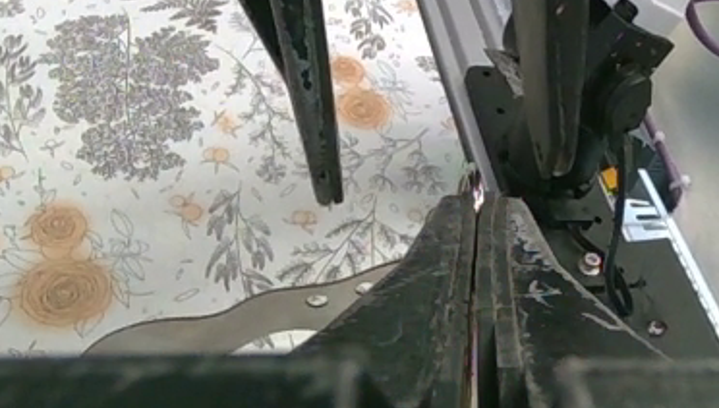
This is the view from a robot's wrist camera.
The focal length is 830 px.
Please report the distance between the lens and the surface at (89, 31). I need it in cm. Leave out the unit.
57.8

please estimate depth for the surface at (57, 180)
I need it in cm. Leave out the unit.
49.3

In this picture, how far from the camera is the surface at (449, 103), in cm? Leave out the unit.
59.4

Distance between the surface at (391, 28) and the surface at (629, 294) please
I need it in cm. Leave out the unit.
28.0

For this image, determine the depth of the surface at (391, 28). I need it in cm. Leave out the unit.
64.0

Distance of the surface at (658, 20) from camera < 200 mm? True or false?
false

